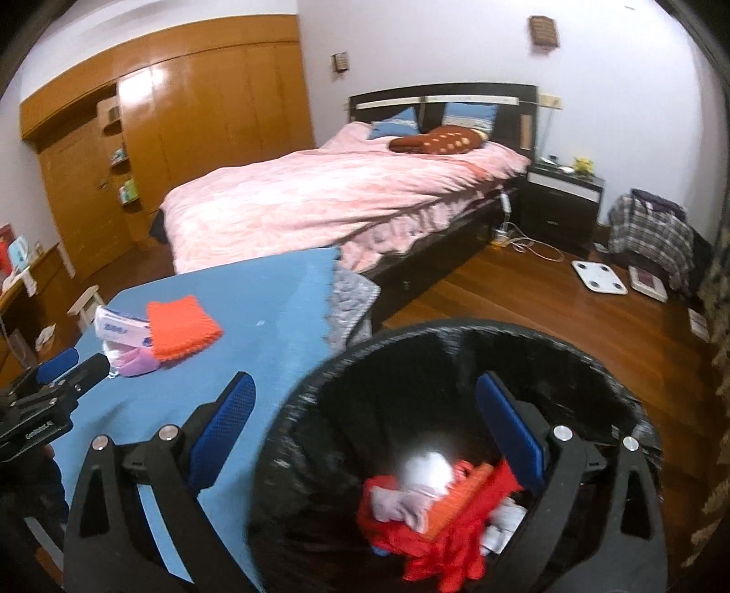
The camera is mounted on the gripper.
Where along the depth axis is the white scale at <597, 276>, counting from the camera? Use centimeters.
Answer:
112.1
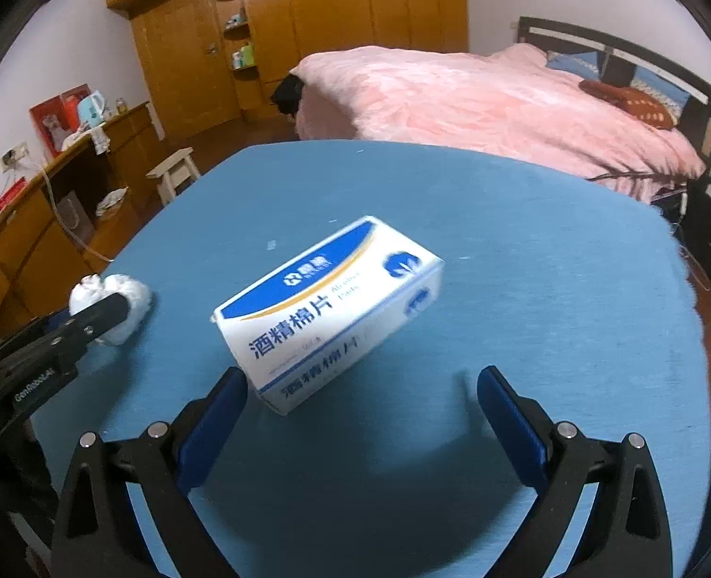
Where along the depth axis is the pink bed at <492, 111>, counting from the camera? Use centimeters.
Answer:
40.0
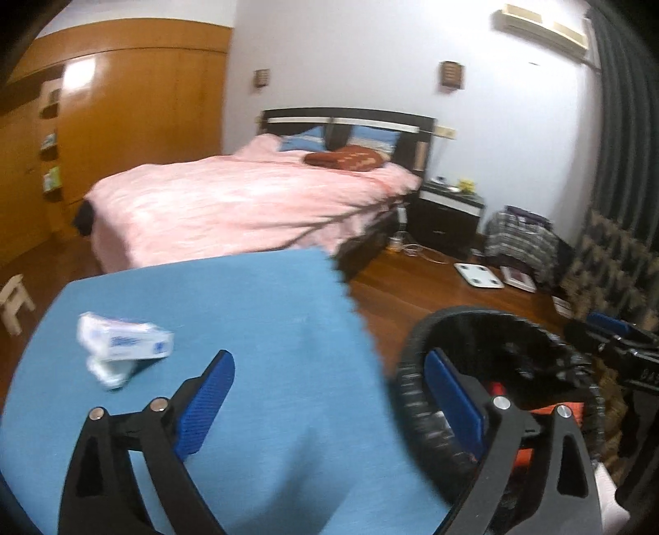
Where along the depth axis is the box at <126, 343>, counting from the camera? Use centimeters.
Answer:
18.5
